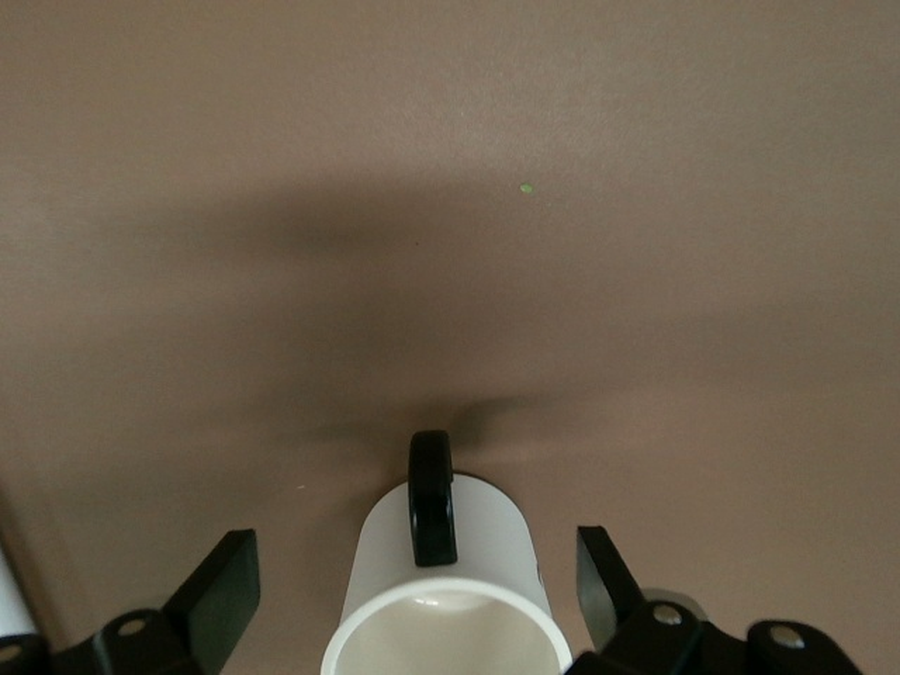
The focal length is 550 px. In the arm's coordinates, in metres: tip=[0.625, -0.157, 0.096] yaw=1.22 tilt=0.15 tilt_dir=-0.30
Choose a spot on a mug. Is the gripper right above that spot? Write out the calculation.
Mug: pixel (423, 618)
Spot straight below the gripper: (422, 466)
Error right in the image ≈ -0.004 m
Error up in the image ≈ -0.114 m
Image right, in the arm's axes = (cos(yaw), sin(yaw)) = (cos(1.22), sin(1.22)) = (0.344, 0.939)
Image up, in the arm's axes = (-sin(yaw), cos(yaw)) = (-0.939, 0.344)
Move = error right * image right + error up * image up = -0.004 * (0.344, 0.939) + (-0.114) * (-0.939, 0.344) = (0.106, -0.043) m
Goal = tip + move = (0.625, -0.157) + (0.106, -0.043) = (0.731, -0.200) m
Length of the move = sqrt(0.106^2 + (-0.043)^2) = 0.114 m
Lined up (within 0.02 m)? 0.114 >= 0.02, so no
